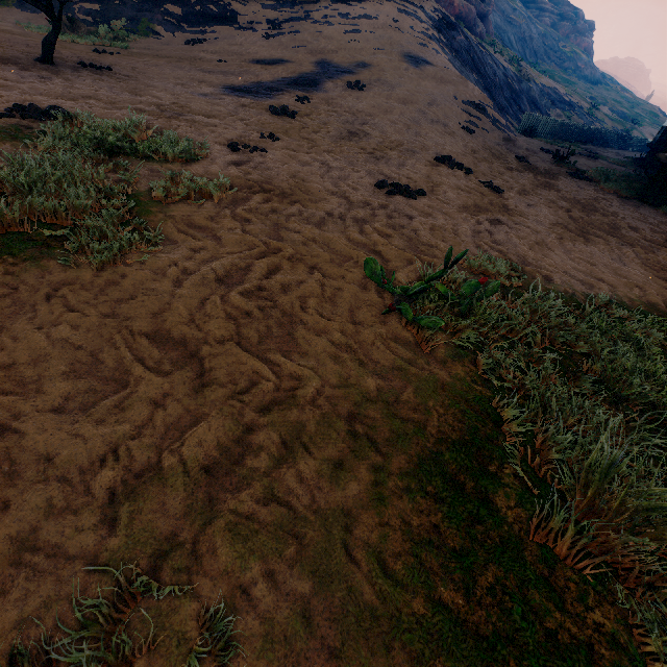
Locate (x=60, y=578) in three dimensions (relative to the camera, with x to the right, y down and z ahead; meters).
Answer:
(-0.79, 0.71, 0.96)

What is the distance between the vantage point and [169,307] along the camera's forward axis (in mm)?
1943

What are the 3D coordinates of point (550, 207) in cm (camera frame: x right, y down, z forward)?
(403, -233, 619)

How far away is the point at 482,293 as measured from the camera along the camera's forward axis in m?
2.37

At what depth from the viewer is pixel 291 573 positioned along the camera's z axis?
1.08m

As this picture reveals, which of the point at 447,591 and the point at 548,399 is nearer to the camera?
the point at 447,591

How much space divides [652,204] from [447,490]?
37.3 feet

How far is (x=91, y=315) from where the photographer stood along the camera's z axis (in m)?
1.75

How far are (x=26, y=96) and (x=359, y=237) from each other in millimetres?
5294

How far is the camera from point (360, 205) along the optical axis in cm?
393

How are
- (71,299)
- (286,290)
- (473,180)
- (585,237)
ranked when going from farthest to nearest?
(473,180) → (585,237) → (286,290) → (71,299)

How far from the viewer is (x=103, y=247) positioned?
2.17 m

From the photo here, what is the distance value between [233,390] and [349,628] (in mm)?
995

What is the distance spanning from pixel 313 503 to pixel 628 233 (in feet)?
23.9

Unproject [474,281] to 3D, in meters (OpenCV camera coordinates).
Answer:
(1.06, -0.39, 2.51)

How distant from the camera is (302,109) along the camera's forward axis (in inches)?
313

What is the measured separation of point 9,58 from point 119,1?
1041cm

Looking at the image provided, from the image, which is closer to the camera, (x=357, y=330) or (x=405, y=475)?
(x=405, y=475)

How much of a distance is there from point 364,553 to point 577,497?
3.09 feet

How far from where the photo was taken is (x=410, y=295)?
2.21 meters

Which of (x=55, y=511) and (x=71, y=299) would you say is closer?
(x=55, y=511)

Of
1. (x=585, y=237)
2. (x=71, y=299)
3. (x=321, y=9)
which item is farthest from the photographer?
(x=321, y=9)

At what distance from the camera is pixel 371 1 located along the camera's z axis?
1515 cm
